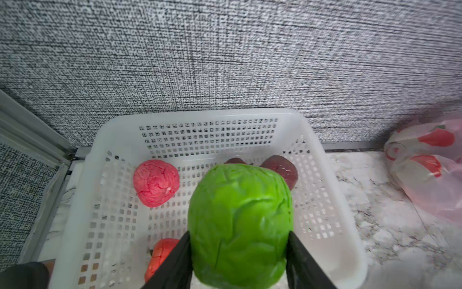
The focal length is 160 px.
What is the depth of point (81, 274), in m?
0.169
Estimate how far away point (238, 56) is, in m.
0.236
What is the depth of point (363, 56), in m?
0.259
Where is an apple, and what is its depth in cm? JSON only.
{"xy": [240, 225], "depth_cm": 7.5}
